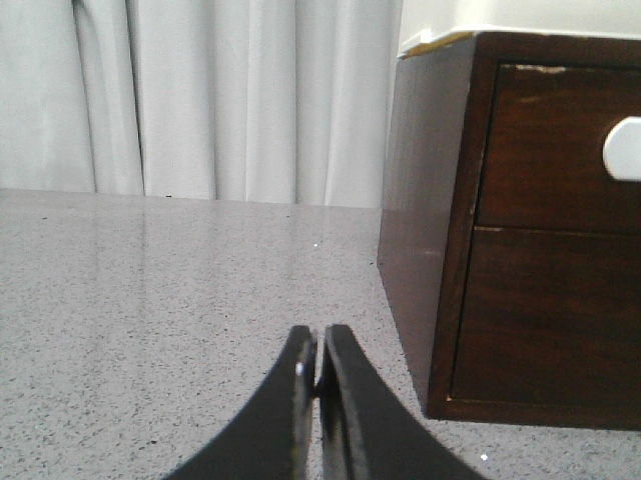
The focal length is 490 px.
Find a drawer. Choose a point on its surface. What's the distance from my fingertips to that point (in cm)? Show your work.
Where the fingertips would meet: at (319, 360), depth ≈ 11.6 cm
Drawer: at (546, 180), depth ≈ 24.9 cm
Forward = object depth − fingertip depth = 24.9 − 11.6 = 13.3 cm
Right of the fingertips ≈ 11.3 cm
Down from the fingertips ≈ -5.3 cm
Straight-line distance = √(forward² + right² + down²) = √(13.3² + 11.3² + (-5.3)²) = 18.2 cm
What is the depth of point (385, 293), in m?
0.452
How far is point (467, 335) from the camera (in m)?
0.270
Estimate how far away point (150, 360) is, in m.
0.325
